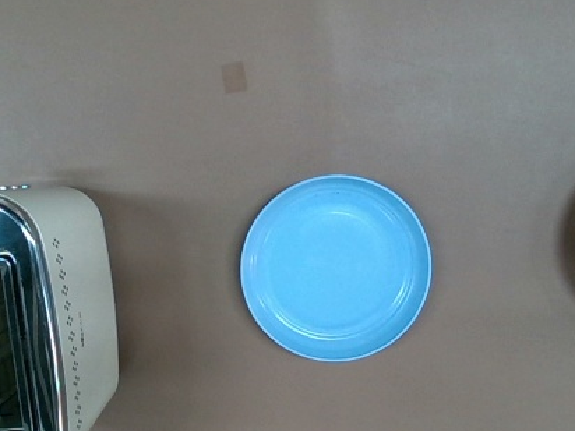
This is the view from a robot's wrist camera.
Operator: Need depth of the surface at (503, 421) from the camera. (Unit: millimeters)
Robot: Its depth is about 615mm.
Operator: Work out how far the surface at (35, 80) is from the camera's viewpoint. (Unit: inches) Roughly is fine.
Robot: Maybe 22in.
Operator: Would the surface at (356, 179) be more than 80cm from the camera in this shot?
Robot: No
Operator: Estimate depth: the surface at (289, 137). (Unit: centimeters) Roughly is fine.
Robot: It's about 58cm away.
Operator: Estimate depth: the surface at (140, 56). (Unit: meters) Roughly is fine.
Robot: That's 0.56m.
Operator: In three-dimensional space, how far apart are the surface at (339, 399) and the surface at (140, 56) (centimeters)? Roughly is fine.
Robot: They're about 43cm apart.
